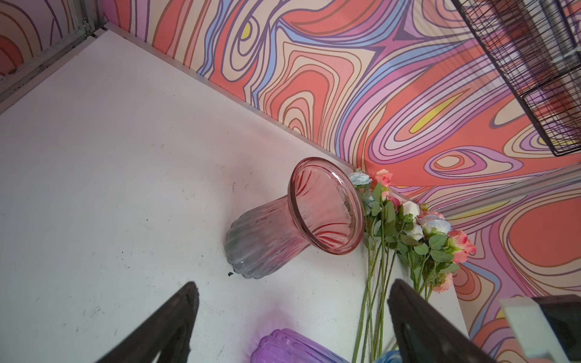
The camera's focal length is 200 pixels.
end effector to the pink vase at <283, 232> axial (meters) = 0.119
the pink vase at <283, 232> lateral displacement (meters) = left 0.008
